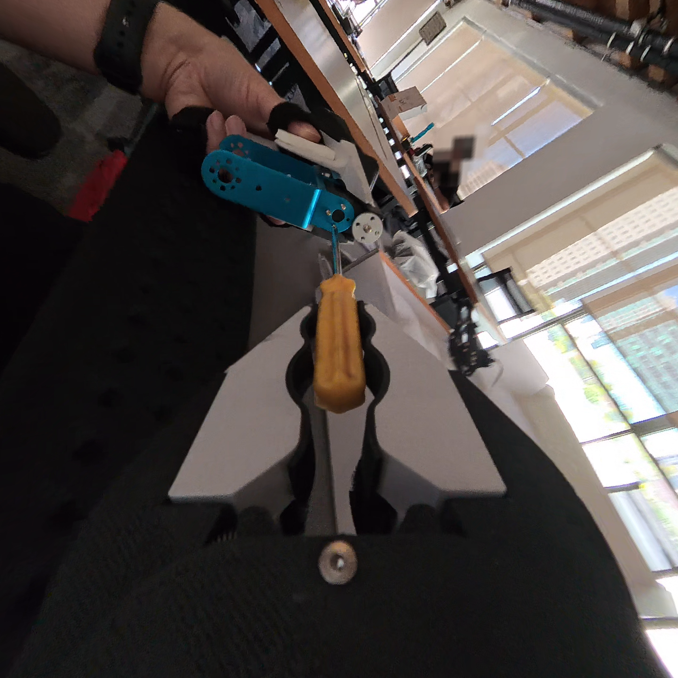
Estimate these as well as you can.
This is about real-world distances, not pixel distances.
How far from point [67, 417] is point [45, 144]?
31.3 cm
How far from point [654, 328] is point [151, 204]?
406.0 cm
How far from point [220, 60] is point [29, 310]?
21.5 cm
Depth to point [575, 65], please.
426.4 cm
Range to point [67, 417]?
12.3 cm
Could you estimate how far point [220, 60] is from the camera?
22.7 cm
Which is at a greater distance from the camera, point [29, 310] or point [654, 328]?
Point [654, 328]
